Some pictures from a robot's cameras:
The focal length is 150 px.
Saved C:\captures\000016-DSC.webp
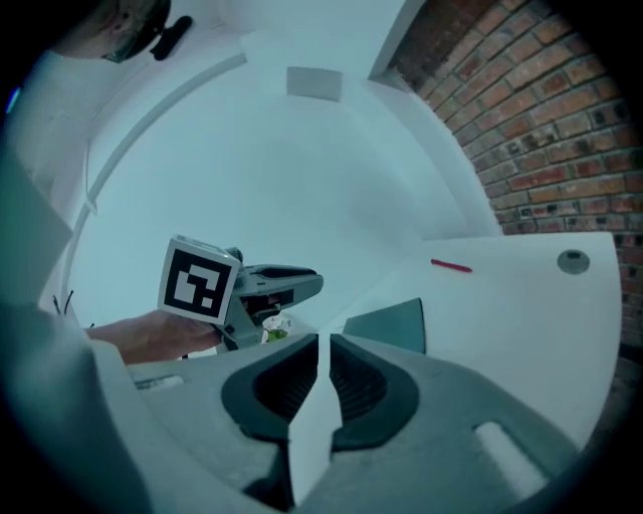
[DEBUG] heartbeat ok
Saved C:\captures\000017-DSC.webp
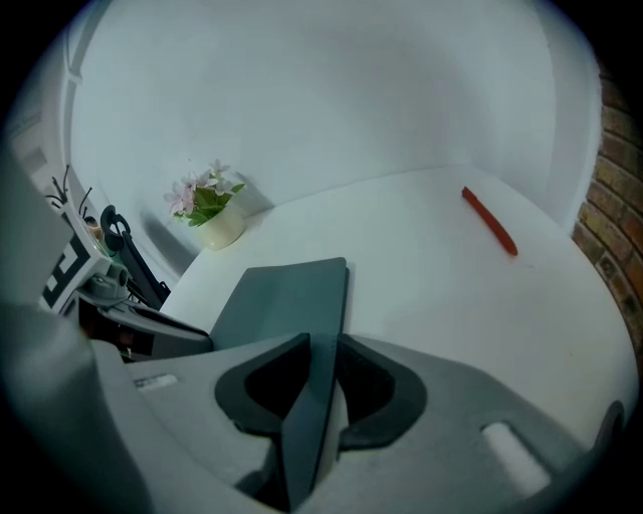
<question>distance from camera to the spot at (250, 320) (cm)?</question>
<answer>approx. 14.5 cm</answer>
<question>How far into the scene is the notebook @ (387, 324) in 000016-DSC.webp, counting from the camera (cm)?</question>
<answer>approx. 31.5 cm</answer>
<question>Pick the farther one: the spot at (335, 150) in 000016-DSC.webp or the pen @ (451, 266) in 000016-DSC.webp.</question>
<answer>the spot at (335, 150) in 000016-DSC.webp</answer>
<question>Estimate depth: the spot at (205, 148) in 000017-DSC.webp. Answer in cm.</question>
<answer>approx. 31.1 cm</answer>
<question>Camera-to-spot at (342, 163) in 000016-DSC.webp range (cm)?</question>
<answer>approx. 51.8 cm</answer>
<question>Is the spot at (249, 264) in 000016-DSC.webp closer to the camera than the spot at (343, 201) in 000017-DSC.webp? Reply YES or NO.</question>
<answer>NO</answer>
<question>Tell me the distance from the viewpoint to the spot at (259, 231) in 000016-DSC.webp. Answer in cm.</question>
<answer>approx. 48.8 cm</answer>
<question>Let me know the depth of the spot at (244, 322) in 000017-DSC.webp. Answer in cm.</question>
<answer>approx. 14.6 cm</answer>
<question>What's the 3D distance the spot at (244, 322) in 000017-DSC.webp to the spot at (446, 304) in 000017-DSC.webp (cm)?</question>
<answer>approx. 19.5 cm</answer>
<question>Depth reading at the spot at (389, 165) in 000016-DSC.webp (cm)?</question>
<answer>approx. 54.2 cm</answer>
